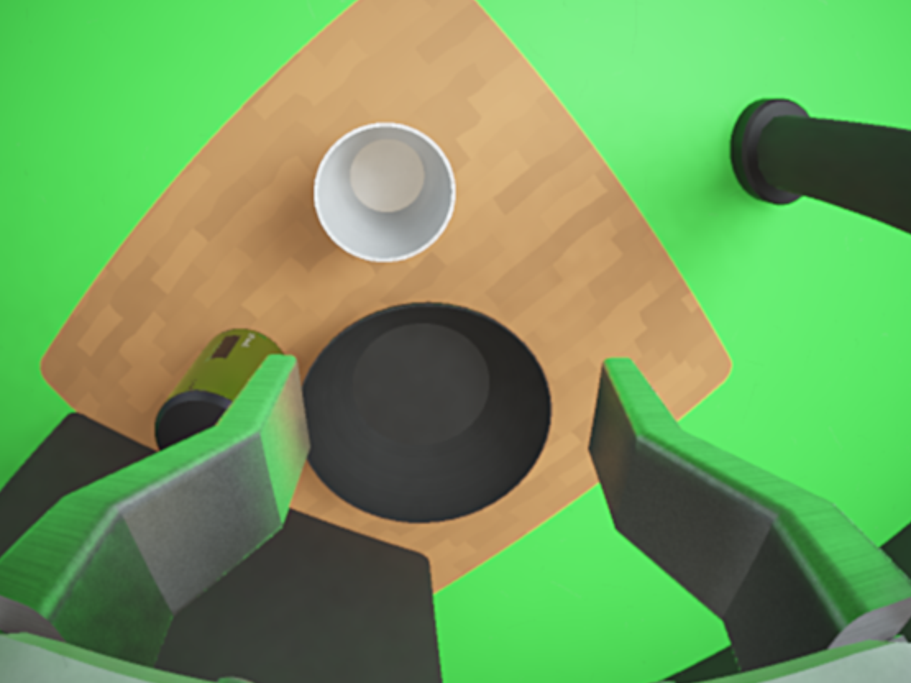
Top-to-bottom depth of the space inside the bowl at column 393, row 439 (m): 0.06
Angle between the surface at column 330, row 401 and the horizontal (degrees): 53
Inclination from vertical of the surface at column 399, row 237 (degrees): 4
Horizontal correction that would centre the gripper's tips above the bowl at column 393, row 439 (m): 0.14
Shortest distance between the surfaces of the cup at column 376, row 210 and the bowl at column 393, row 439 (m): 0.04
